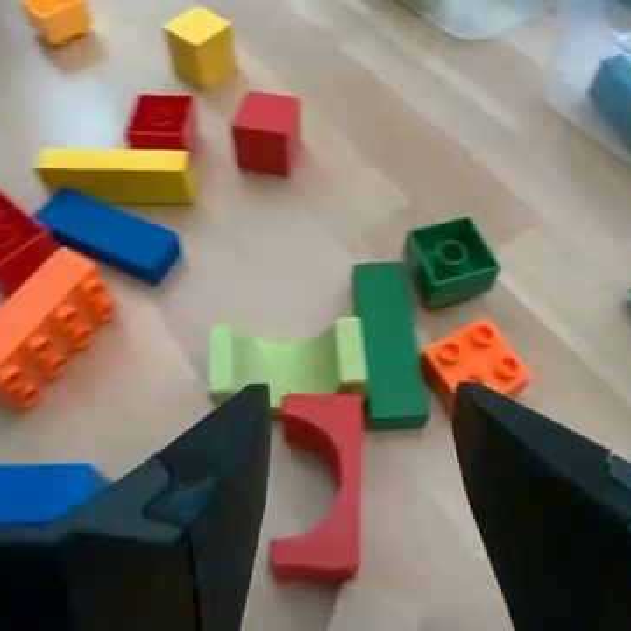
Operator: Which of the yellow block at pixel (127, 176) or the orange block at pixel (13, 356) would come nearer the other if slid rightward in the camera's view?
Robot: the orange block
Operator: Does moving the orange block at pixel (13, 356) to the image centre require increasing its x-coordinate?
Robot: yes
Operator: Counting sideways only, which of the red block at pixel (267, 120) or the yellow block at pixel (127, 176) sits farther from the left side of the frame?
Robot: the red block
